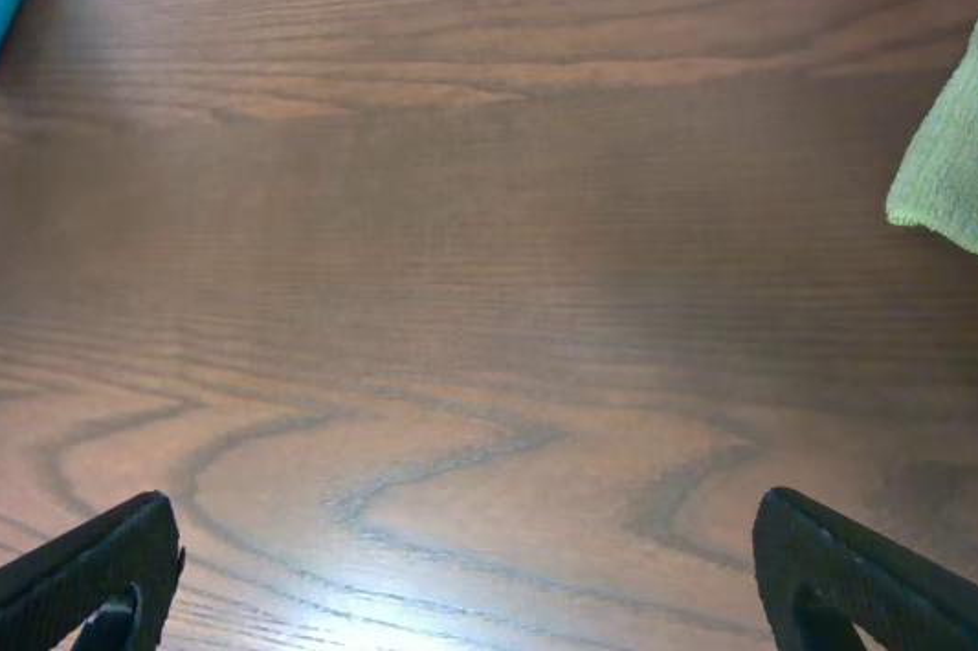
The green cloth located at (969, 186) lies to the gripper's right.
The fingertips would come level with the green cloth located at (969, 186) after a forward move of 6.6 in.
